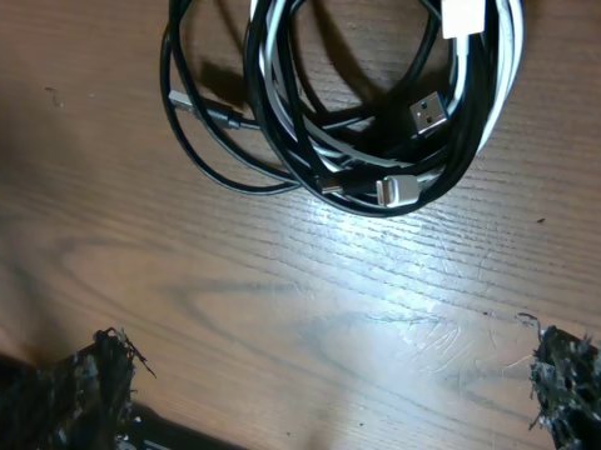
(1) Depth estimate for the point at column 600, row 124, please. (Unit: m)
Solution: About 0.154 meters from the camera.
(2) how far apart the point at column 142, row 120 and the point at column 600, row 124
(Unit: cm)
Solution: Somewhere around 22.7 centimeters.
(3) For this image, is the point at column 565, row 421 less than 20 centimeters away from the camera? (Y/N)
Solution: Y
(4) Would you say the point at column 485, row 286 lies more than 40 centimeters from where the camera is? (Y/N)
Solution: N
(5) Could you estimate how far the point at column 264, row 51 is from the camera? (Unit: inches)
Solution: 6.3 inches.
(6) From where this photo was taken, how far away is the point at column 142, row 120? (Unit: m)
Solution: The depth is 0.238 meters.
